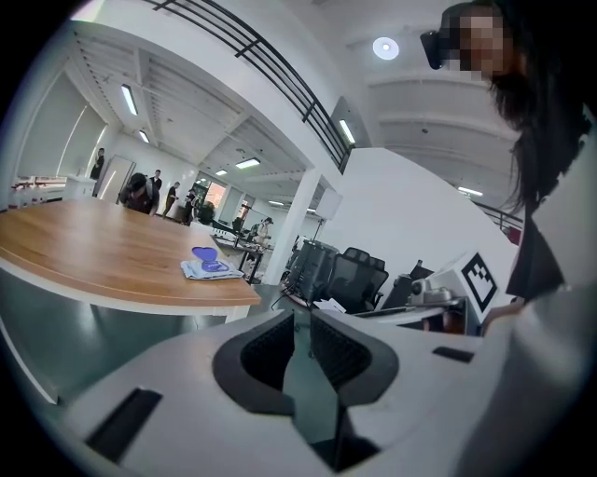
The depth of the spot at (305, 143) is two hundred ten centimetres.
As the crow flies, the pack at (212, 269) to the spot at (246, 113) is two hundred forty-five centimetres.
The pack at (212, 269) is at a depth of forty-four centimetres.
